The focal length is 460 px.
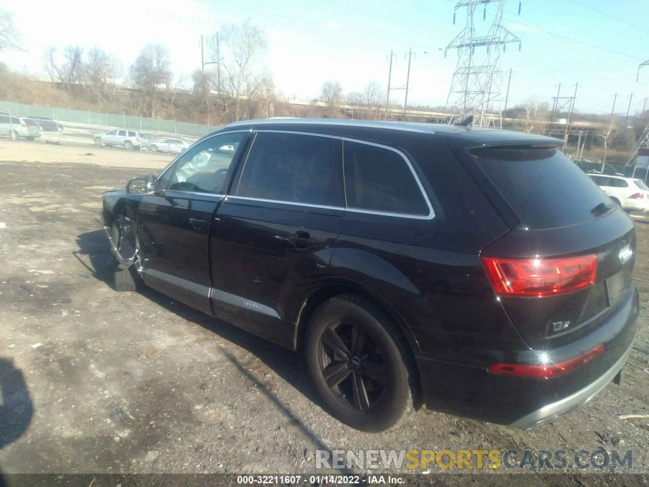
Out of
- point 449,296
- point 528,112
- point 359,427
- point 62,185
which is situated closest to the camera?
point 449,296

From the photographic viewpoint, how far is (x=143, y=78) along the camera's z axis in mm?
73938

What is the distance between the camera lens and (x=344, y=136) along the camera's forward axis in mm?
3090

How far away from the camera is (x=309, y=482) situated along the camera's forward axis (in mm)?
2518

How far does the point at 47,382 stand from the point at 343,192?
254 centimetres

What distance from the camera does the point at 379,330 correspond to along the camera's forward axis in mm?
2660

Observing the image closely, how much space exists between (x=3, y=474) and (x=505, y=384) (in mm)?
2686

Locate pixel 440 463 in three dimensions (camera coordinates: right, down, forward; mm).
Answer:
(690, 1305, 2711)

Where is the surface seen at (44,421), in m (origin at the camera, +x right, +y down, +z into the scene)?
(-1.77, 1.13, 2.90)

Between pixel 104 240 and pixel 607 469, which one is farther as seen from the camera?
pixel 104 240

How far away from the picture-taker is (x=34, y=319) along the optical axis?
169 inches

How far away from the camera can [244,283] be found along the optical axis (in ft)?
11.5

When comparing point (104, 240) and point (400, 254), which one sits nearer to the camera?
point (400, 254)

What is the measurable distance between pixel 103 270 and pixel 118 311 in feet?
4.82

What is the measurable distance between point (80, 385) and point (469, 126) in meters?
3.37

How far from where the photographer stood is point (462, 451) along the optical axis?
9.21 feet

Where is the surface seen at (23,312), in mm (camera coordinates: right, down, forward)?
(-2919, 667, 4438)

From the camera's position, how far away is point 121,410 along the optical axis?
305 cm

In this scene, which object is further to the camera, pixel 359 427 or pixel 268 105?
pixel 268 105

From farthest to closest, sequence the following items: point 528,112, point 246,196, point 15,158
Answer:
point 528,112, point 15,158, point 246,196

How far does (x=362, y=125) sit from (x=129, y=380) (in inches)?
98.9

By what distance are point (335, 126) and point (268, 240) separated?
931mm

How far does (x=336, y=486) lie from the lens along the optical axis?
251 cm
